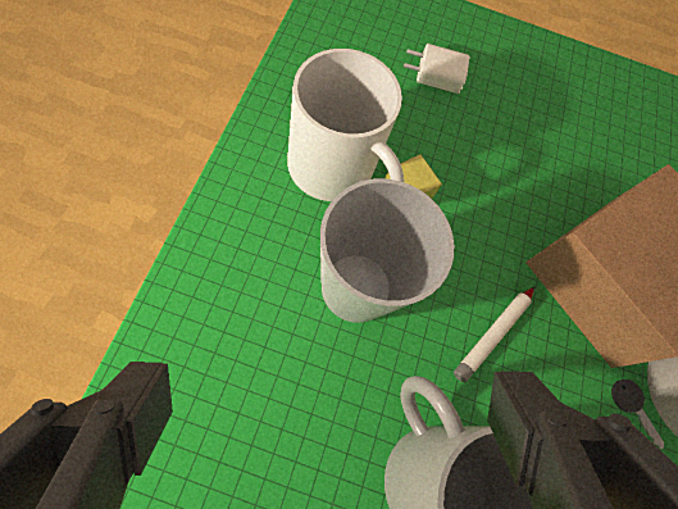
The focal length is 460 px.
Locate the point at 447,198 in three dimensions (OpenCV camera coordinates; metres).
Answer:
(0.100, -0.052, 0.425)

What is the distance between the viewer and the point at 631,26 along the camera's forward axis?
1.946 m

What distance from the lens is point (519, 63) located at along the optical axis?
0.496m

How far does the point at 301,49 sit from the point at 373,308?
303mm

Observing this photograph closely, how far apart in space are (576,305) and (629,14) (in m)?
2.178

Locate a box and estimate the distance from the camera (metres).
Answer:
(645,271), 0.347 metres

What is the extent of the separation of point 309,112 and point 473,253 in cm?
18.8

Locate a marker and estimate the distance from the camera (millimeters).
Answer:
(494,336), 374 millimeters

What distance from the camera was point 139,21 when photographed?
1598 mm

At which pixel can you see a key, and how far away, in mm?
(635,404), 380 mm

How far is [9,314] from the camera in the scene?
1215 mm

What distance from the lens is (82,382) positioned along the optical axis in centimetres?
118.7

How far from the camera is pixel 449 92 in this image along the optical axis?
468mm

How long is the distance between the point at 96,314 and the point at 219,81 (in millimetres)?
853

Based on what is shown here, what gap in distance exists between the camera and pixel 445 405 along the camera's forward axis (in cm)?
26.5

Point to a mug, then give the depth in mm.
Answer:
(471, 481), 342 mm

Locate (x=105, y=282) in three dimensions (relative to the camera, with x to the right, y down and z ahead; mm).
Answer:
(-647, 77, 1278)

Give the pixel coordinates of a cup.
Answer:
(382, 249)

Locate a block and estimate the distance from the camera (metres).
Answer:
[419, 176], 0.390 metres

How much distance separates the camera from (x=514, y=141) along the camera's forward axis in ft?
1.504
